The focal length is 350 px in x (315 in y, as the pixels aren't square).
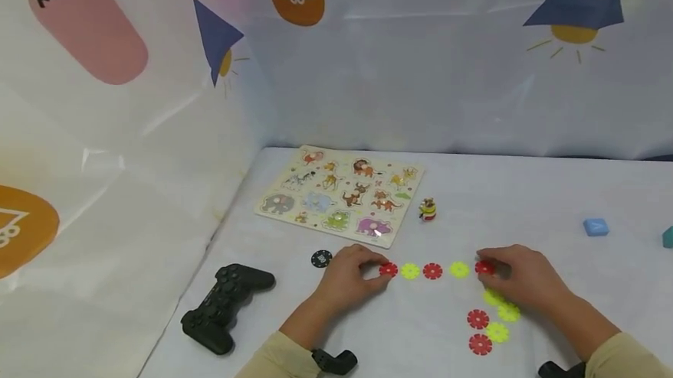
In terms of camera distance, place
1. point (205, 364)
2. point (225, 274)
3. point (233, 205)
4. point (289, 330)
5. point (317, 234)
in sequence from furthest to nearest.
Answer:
point (233, 205), point (317, 234), point (225, 274), point (205, 364), point (289, 330)

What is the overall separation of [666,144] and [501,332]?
49.7 centimetres

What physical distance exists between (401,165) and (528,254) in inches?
13.43

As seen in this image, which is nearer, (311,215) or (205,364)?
(205,364)

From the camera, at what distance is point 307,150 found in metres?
0.830

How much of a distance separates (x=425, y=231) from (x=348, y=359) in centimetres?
27.5

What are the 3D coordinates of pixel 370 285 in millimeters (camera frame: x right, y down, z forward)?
(53, 169, 539)

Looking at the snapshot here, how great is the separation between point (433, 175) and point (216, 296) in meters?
0.470

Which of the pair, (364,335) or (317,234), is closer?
(364,335)

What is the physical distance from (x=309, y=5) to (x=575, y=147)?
22.05 inches

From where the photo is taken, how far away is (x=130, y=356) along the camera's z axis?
1.709ft

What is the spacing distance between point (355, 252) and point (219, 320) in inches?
9.31

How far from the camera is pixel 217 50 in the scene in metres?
0.607

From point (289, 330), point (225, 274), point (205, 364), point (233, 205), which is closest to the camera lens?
point (289, 330)

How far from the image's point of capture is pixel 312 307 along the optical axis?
0.496 meters

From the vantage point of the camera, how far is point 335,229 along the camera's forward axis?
664 mm

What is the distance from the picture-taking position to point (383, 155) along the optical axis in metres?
0.785

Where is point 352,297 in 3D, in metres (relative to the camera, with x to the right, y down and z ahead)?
(0.024, 0.180, 0.511)

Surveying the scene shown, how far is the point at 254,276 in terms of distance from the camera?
0.601 m

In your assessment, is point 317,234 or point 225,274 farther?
point 317,234

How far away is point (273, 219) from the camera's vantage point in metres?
0.706

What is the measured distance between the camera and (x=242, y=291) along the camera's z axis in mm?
580

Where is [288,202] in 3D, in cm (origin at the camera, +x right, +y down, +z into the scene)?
(-9.5, 3.3, 73.0)
